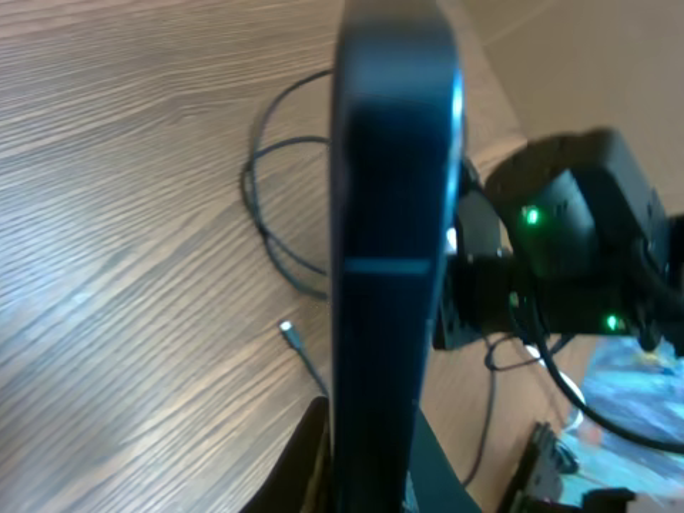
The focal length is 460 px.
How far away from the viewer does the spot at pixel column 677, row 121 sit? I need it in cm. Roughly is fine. 75 centimeters
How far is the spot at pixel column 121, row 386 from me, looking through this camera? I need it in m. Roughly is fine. 0.34 meters
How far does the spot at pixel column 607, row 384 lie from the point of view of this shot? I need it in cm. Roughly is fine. 105 centimeters
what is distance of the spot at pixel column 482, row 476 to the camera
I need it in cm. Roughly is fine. 57 centimeters
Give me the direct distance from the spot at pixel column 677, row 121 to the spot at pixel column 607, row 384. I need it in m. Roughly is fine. 0.60 meters
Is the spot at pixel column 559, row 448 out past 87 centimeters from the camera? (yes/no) No
